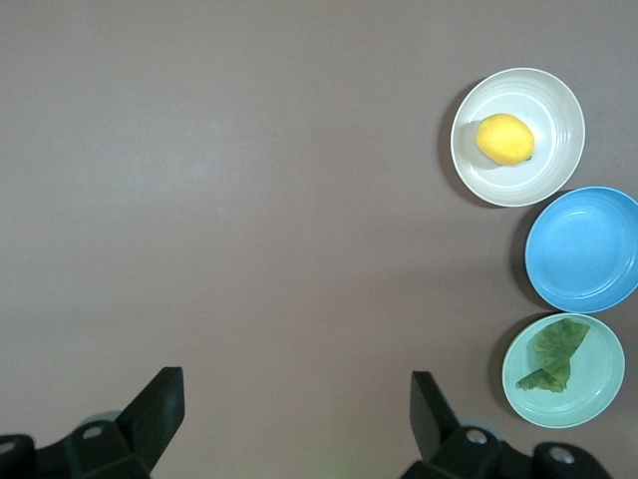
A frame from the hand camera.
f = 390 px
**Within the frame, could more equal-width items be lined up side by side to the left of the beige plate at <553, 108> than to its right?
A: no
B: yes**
B: yes

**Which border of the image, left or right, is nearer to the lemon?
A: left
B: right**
B: right

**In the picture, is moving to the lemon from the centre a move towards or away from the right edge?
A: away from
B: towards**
B: towards

